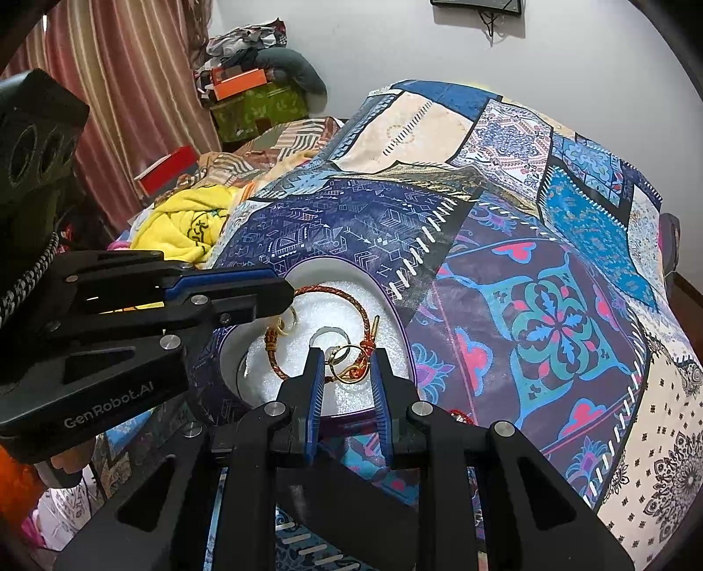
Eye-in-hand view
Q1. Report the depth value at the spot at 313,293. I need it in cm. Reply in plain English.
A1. The spot at 313,293 sits 15.8cm from the camera.

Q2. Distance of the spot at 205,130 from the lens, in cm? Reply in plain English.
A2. The z-distance from the camera to the spot at 205,130 is 136.3cm.

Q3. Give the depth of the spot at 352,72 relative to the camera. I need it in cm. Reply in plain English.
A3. The spot at 352,72 sits 114.3cm from the camera.

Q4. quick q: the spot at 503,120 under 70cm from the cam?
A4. yep

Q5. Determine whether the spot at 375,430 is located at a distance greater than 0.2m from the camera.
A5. nope

